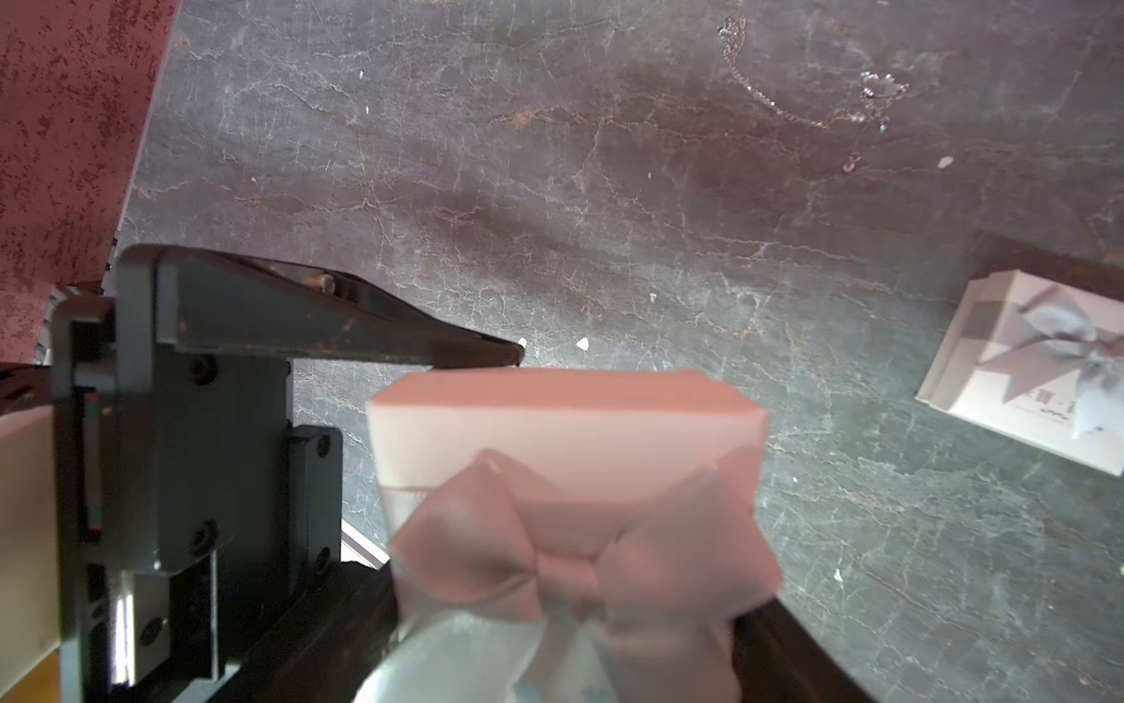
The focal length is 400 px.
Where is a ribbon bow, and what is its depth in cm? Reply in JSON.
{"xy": [665, 567], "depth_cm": 6.6}
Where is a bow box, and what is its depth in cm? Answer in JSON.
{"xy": [579, 550], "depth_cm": 7.1}
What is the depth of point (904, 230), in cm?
24.0
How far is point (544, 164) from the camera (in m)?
0.299
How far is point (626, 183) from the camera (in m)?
0.283
